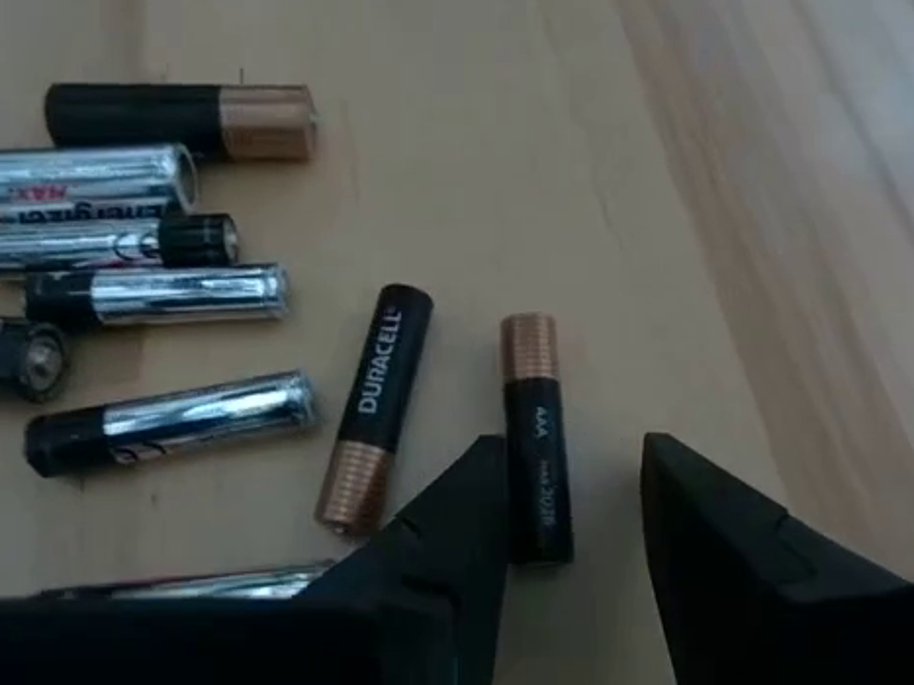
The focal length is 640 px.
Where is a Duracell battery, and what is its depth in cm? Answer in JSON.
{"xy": [363, 460], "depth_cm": 10.2}
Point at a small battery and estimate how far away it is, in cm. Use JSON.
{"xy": [106, 296], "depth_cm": 10.9}
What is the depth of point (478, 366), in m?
0.12
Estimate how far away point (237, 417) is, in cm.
10.3
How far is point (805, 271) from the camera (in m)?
0.13
